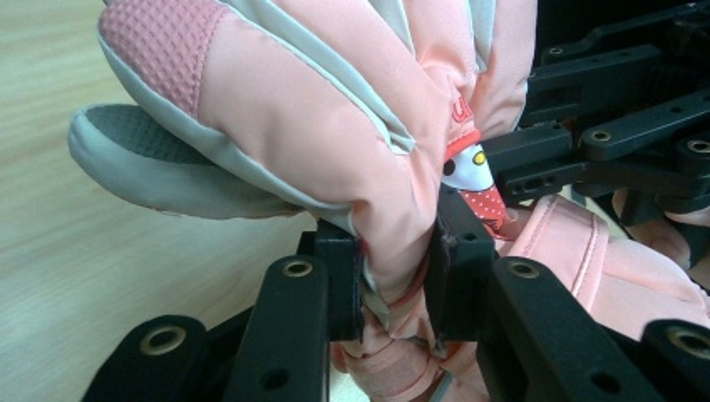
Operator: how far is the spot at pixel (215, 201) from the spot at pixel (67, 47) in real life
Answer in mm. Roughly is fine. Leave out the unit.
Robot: 265
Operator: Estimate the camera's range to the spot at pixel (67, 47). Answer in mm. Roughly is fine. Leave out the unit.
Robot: 255
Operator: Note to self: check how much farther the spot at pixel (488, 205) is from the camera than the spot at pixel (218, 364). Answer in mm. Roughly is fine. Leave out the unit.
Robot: 59
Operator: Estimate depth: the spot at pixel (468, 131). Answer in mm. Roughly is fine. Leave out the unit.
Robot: 107
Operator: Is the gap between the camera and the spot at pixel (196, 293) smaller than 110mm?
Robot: no
